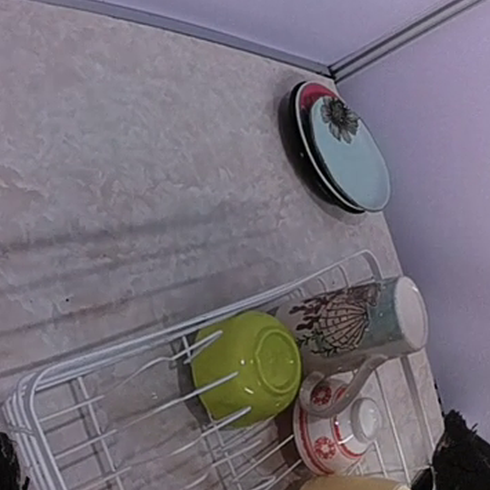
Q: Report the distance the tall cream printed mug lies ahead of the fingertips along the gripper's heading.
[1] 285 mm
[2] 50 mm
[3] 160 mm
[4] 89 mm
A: 1
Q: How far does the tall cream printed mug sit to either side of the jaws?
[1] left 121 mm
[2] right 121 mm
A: 2
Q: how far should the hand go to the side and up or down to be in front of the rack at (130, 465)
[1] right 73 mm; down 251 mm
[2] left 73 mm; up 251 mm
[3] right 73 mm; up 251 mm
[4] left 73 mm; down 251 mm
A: 4
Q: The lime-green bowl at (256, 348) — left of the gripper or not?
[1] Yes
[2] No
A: 2
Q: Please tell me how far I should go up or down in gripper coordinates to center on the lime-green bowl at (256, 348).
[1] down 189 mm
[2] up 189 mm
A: 1
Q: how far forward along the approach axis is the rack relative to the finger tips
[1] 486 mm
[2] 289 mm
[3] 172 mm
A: 3
